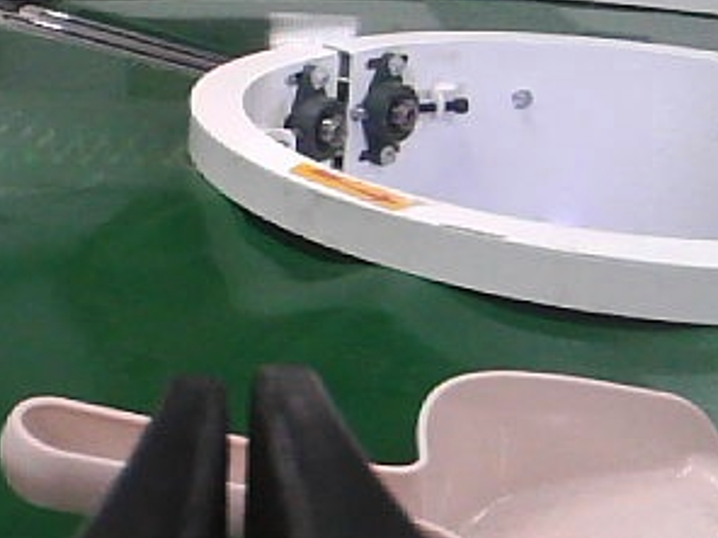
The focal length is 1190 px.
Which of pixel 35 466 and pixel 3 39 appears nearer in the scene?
pixel 35 466

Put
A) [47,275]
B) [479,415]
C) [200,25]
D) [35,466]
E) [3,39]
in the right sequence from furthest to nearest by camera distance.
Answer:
[200,25] → [3,39] → [47,275] → [479,415] → [35,466]

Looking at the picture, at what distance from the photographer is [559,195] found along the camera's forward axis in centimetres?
119.1

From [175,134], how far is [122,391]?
396 millimetres

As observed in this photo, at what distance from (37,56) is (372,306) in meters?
0.60

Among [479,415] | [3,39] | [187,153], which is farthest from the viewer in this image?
[3,39]

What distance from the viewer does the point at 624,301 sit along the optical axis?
24.87 inches

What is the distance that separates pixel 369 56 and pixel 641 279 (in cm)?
50.9

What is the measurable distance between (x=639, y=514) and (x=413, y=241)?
222 millimetres

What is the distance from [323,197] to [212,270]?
7.7 centimetres

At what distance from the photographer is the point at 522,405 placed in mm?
456

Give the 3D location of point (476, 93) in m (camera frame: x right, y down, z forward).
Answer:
(0.112, -0.169, 1.160)

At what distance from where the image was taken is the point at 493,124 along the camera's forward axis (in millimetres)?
1172

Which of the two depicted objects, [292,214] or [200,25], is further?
[200,25]

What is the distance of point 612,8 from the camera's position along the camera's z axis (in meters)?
1.65

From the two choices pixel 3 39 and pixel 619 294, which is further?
pixel 3 39

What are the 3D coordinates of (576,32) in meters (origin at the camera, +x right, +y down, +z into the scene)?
(0.261, -0.287, 1.469)

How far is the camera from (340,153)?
1.09 m

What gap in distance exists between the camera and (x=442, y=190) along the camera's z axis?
1.17 m

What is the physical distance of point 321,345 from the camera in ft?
1.91

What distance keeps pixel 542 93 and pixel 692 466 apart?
2.372 feet

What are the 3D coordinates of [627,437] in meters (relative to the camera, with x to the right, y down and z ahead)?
(0.101, 0.064, 0.484)

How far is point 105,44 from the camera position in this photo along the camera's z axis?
3.878 ft
